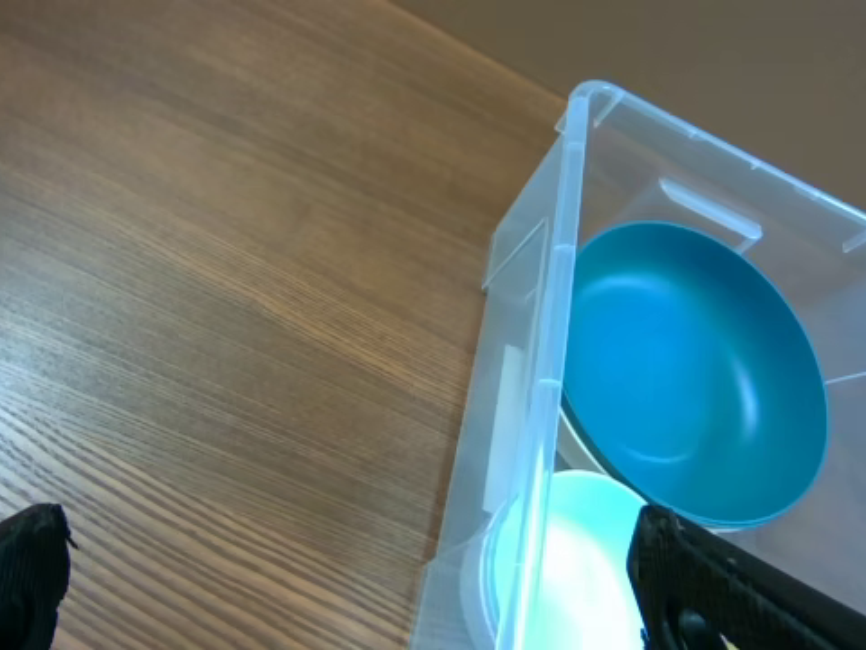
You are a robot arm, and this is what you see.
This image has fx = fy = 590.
1. Would a 140mm advance of the TCP along its approach vector fall short of the blue bowl near (695, 387)? Write 1 for yes and 0 for no.
1
2. Side of the blue bowl near (695, 387) with respect to the end effector: left or right?
right
